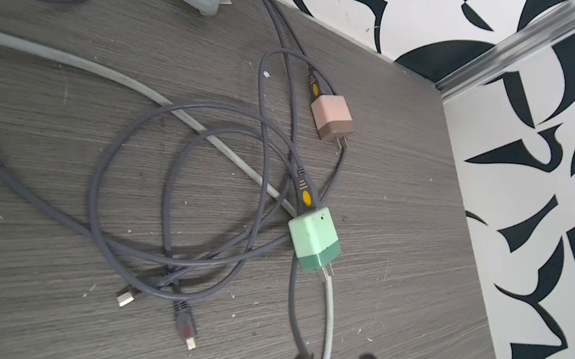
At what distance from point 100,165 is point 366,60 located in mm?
398

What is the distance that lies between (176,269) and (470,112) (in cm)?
60.6

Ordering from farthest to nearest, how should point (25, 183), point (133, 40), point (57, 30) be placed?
point (133, 40) → point (57, 30) → point (25, 183)

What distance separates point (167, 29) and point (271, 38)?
0.399ft

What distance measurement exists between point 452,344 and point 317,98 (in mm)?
377

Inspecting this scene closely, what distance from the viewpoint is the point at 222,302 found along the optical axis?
261mm

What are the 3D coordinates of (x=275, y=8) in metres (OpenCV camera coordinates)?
(-0.011, -0.197, 0.403)

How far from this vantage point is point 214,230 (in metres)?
0.275

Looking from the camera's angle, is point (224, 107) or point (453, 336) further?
point (453, 336)

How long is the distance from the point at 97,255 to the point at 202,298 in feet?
0.253

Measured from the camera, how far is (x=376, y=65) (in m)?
0.507

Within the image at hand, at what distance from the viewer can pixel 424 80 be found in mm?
593

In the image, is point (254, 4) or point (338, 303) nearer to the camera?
point (338, 303)

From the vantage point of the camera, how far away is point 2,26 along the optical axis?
24.1cm

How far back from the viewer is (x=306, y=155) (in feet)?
1.181

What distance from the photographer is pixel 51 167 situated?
22.9cm

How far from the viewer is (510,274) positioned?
1.656 ft

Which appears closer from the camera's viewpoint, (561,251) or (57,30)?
(57,30)

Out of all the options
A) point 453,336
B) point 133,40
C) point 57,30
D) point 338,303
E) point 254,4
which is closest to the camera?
point 57,30

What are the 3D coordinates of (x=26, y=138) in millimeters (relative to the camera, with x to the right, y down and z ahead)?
(-165, -24, 228)

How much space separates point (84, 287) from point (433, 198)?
0.467 metres

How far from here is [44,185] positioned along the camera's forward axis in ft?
0.737

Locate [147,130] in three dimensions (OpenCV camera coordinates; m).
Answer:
(-0.110, -0.036, 0.271)
